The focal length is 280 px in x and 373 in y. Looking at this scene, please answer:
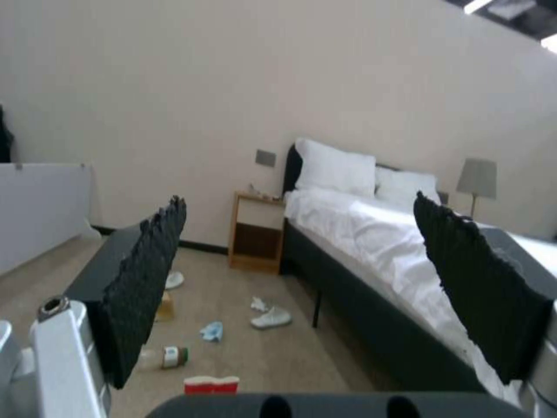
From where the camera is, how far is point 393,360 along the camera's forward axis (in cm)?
100.4

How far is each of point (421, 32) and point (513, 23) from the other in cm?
102.2

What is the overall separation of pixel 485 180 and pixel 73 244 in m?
3.374

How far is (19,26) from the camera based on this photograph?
6.628 feet

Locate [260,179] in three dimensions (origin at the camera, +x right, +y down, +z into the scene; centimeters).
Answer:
(-16.4, -20.1, 250.8)

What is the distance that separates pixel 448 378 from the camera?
77.4cm

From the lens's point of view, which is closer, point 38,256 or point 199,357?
point 199,357

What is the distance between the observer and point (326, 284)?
5.086ft

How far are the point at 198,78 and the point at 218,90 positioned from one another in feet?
0.575

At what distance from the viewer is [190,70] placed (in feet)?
7.538

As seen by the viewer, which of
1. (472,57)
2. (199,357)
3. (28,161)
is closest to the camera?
(199,357)

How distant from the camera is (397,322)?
970mm

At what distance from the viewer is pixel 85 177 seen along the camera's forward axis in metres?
2.088

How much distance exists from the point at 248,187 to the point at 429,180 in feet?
5.695

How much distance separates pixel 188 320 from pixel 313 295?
929 millimetres

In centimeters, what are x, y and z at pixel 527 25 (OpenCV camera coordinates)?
(250.2, -139.2, 283.1)

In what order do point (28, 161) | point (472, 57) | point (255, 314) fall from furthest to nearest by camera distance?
1. point (472, 57)
2. point (28, 161)
3. point (255, 314)

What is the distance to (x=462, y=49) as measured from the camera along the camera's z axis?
2.737m

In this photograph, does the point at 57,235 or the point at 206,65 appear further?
the point at 206,65

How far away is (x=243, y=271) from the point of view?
217.7 cm

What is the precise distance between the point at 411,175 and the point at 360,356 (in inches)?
68.97

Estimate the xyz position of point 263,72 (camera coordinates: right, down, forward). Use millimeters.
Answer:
(-128, -883, 2414)

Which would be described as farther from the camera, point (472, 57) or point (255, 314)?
point (472, 57)
